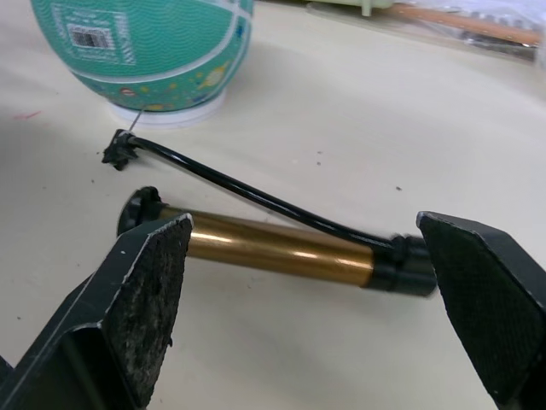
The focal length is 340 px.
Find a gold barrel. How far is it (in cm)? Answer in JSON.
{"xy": [226, 239], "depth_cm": 19.0}
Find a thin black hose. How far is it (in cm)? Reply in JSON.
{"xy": [258, 196], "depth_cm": 22.8}
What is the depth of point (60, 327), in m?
0.055
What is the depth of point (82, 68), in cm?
23.8
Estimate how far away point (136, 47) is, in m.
0.220
